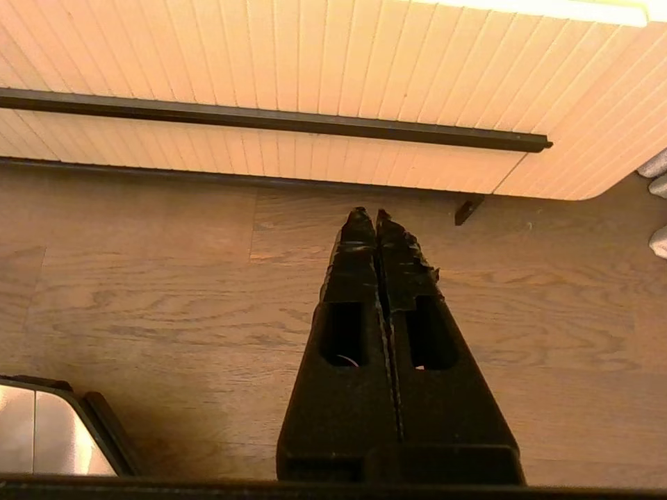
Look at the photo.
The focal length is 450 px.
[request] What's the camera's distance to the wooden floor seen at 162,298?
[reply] Approximately 63.9 cm.
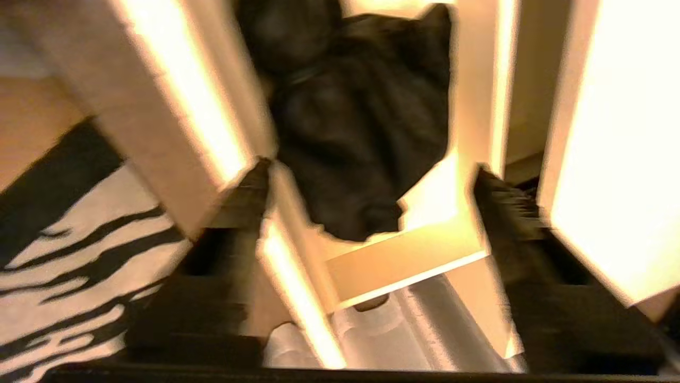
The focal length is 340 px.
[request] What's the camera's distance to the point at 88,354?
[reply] Approximately 78.9 cm.
